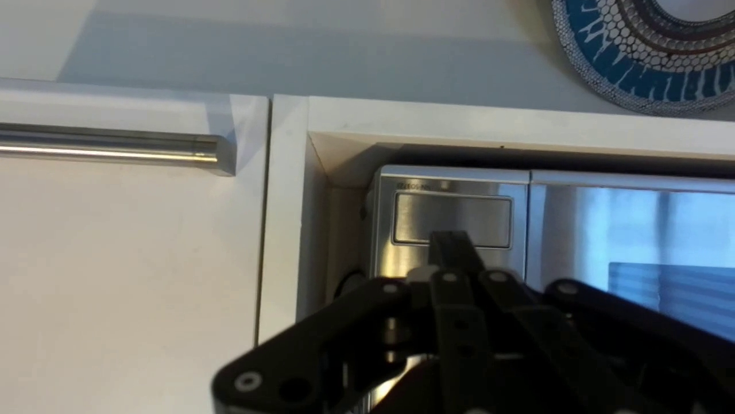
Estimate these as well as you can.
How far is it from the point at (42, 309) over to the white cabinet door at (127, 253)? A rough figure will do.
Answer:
Approximately 52 mm.
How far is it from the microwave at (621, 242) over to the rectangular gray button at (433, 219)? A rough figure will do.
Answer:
Approximately 108 mm.
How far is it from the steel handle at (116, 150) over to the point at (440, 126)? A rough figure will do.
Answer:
Approximately 163 mm.
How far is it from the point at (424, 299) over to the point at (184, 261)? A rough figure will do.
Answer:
Approximately 153 mm.
